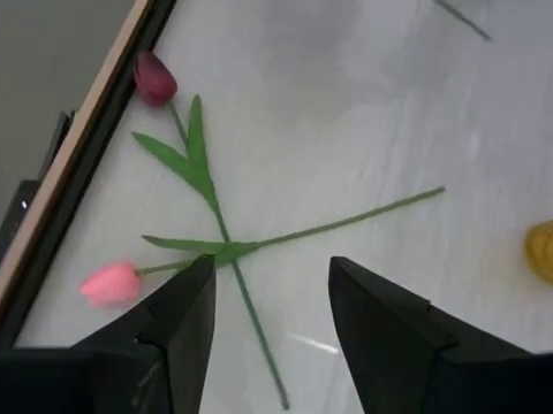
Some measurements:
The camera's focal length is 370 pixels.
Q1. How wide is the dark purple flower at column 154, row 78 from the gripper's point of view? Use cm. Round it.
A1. 5

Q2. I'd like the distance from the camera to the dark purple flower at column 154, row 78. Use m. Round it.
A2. 0.34

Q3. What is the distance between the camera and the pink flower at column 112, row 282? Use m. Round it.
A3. 0.30

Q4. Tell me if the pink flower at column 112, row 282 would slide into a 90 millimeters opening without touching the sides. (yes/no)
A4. Yes

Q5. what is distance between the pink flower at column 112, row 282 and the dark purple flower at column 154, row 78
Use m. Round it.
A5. 0.18

